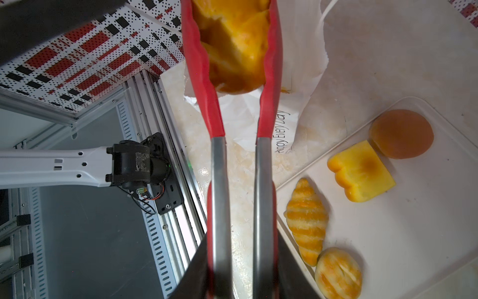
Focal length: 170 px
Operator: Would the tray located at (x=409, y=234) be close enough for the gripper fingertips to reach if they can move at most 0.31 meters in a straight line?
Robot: No.
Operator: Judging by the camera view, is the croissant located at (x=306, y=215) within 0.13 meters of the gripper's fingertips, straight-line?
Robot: No.
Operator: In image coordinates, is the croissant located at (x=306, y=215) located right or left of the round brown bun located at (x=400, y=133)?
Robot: left
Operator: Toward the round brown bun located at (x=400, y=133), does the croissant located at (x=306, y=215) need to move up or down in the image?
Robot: up
